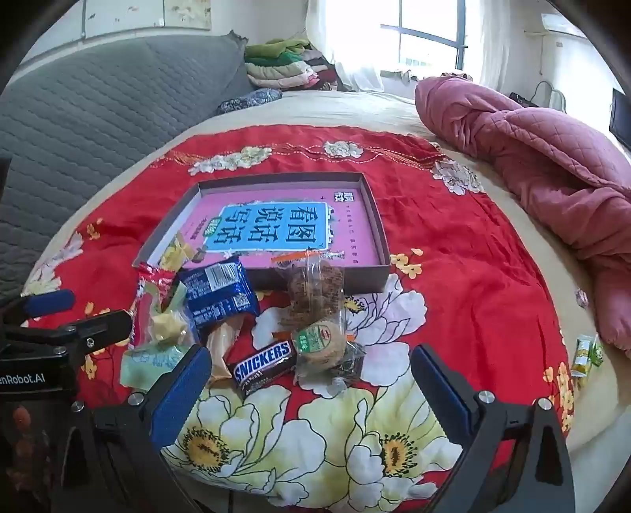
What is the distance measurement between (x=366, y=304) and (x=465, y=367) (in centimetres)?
11.9

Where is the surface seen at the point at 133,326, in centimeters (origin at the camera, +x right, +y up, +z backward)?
(-16.0, -4.5, -17.0)

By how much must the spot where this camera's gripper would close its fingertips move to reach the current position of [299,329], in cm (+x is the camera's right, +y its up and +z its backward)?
(-1.2, -0.7, -6.7)

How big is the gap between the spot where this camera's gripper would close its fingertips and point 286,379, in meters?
0.077

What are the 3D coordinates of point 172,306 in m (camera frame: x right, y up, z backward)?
(-0.116, -0.025, -0.176)

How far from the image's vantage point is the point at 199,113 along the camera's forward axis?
0.933m

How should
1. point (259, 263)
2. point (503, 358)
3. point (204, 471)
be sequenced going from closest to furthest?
point (204, 471) → point (503, 358) → point (259, 263)

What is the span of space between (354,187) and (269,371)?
327 millimetres

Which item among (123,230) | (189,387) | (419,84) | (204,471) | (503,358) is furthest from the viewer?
(419,84)

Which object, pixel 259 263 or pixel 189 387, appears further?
pixel 259 263

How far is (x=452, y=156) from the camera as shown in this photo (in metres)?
0.556

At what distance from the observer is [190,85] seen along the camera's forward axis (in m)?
0.812

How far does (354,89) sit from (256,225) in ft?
8.175

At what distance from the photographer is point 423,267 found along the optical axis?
0.268 metres

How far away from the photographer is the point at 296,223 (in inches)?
12.88

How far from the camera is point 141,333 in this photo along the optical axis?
0.550 ft

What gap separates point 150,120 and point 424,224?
1029 millimetres

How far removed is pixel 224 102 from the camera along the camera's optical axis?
3.416 ft

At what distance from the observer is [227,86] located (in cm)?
110.0

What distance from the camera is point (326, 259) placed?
0.681ft

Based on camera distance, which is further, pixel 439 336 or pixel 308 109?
pixel 308 109

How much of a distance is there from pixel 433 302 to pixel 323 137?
0.534 metres

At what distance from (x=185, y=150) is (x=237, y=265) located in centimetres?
61.1

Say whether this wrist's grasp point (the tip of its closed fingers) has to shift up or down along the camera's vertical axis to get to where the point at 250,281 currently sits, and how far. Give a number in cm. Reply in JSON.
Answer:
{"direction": "up", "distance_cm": 3.1}

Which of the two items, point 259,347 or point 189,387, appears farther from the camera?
point 259,347

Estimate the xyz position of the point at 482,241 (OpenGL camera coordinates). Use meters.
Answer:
(0.256, 0.052, -0.298)

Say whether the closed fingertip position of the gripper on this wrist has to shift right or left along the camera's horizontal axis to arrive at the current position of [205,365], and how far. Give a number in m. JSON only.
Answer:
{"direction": "left", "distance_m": 0.049}
